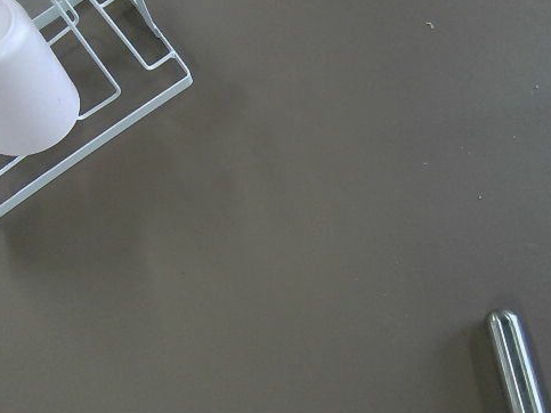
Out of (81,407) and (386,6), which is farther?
(386,6)

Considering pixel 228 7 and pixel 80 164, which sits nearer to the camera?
pixel 80 164

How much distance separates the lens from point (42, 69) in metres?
0.319

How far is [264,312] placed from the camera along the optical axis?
1.342ft

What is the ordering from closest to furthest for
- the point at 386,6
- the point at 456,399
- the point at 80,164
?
the point at 456,399
the point at 80,164
the point at 386,6

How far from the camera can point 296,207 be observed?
1.404ft

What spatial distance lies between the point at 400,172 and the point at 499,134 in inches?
3.40

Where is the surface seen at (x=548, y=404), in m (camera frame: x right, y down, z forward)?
(0.195, 0.142, 0.387)

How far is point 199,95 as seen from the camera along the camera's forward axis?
1.484ft

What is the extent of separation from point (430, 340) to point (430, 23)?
0.871 feet

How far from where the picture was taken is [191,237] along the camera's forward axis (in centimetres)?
42.3

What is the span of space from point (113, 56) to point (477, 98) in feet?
1.022

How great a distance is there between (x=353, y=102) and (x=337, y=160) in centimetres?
5.3

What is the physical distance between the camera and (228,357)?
401 mm

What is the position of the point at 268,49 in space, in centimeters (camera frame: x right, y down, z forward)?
(-0.6, -13.6, 46.1)

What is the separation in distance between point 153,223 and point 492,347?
27.6 centimetres

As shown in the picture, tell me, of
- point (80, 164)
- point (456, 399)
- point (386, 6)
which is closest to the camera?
point (456, 399)

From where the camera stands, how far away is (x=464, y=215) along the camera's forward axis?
42.5 cm

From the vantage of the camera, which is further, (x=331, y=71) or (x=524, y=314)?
(x=331, y=71)

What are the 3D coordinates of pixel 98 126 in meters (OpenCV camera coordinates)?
(-0.150, -0.069, 0.446)

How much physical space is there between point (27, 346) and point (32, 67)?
0.721 feet

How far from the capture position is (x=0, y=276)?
418mm

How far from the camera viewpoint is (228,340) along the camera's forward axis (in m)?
0.404
